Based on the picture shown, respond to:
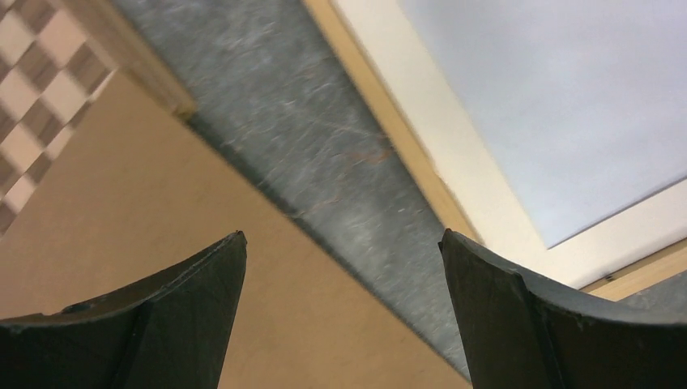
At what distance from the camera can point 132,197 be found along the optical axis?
0.279m

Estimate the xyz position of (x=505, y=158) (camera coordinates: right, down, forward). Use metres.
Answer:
(0.114, -0.028, 0.256)

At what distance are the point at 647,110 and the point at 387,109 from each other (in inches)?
7.02

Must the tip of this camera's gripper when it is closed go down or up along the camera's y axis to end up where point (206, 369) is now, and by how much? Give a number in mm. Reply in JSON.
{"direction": "down", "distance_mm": 35}

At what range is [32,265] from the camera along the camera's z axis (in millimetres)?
302

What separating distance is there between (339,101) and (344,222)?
95 mm

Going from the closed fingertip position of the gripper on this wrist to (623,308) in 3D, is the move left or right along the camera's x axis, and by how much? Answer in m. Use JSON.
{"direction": "right", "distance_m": 0.059}

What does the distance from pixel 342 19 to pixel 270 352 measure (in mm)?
271

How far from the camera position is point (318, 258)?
27.7 centimetres

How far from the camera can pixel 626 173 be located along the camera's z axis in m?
0.247

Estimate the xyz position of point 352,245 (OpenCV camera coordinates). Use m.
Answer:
(0.002, 0.040, 0.286)

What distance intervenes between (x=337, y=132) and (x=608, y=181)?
200 millimetres

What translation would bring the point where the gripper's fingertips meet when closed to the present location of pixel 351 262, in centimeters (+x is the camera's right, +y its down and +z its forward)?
(0.4, 3.6, 13.9)

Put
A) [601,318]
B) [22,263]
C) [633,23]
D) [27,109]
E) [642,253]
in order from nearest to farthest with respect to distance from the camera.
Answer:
[601,318], [633,23], [642,253], [27,109], [22,263]

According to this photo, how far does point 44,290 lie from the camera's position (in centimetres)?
30.6

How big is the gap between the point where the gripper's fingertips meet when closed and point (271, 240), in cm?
14.2

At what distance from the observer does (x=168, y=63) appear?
28.3 cm

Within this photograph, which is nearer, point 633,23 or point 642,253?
point 633,23

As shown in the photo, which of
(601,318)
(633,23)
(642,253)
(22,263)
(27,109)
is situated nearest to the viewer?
(601,318)

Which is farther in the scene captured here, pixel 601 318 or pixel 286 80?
pixel 286 80

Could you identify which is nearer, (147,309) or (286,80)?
(147,309)

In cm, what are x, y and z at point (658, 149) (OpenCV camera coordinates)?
(21.5, -3.2, 24.2)

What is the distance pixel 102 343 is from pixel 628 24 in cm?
32.0

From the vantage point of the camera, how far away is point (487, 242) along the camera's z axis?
0.873ft

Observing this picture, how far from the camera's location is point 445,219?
0.847 feet

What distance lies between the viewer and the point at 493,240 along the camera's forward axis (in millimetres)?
265

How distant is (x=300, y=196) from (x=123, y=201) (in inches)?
5.62
